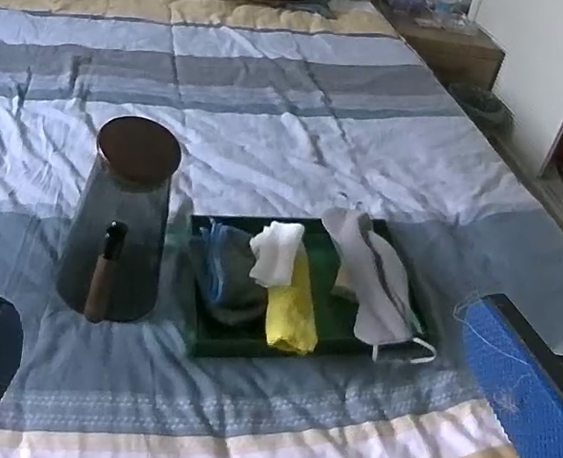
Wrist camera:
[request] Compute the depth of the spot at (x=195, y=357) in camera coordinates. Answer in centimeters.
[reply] 64.5
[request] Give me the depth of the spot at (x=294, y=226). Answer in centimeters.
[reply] 74.1
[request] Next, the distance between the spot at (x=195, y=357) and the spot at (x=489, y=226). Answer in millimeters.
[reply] 587
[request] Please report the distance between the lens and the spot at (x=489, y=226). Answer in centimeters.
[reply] 95.2
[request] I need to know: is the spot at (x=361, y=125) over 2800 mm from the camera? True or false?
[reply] false
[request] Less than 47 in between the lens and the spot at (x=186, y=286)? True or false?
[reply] true
